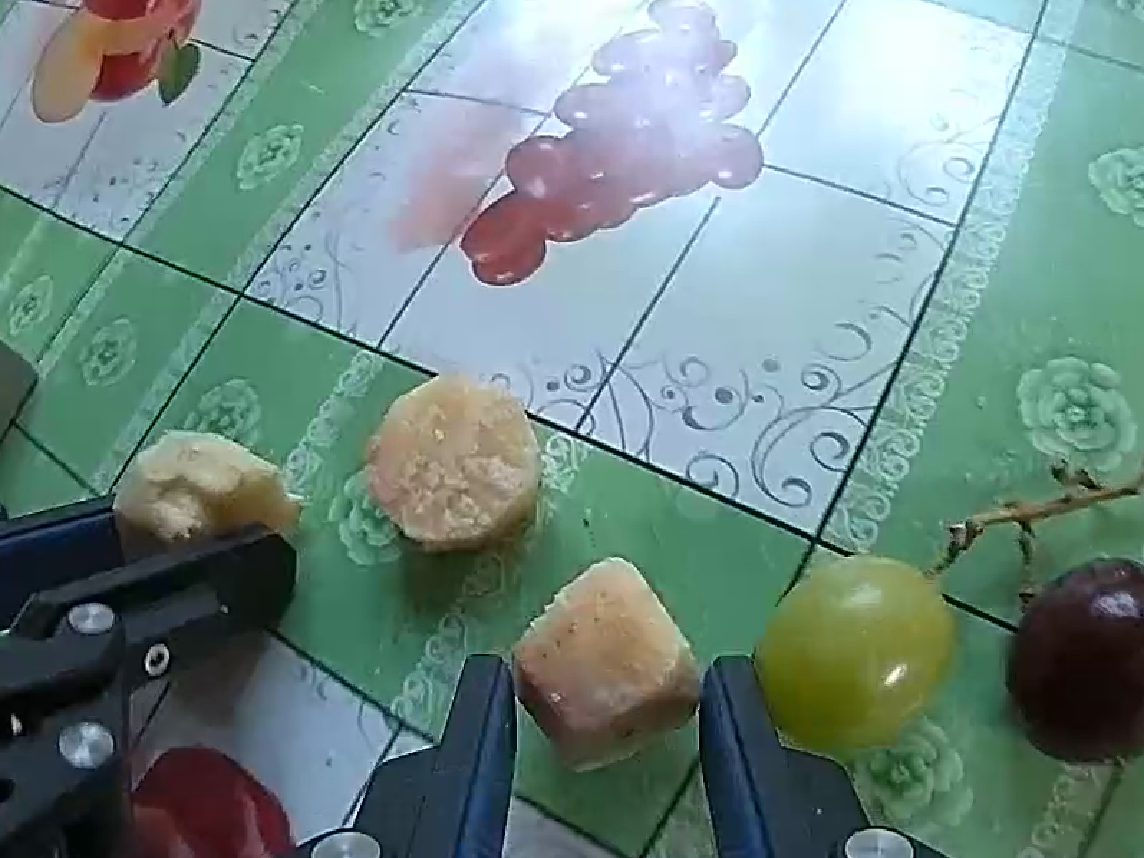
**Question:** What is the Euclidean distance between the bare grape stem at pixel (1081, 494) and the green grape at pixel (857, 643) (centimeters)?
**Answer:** about 5.4 cm

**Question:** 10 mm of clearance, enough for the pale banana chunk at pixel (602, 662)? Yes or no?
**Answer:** no

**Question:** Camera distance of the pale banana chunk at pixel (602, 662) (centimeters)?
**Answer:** about 11.2 cm

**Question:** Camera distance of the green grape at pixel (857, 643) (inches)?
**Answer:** about 4.3 in

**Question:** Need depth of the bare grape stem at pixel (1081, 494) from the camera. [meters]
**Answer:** about 0.130 m

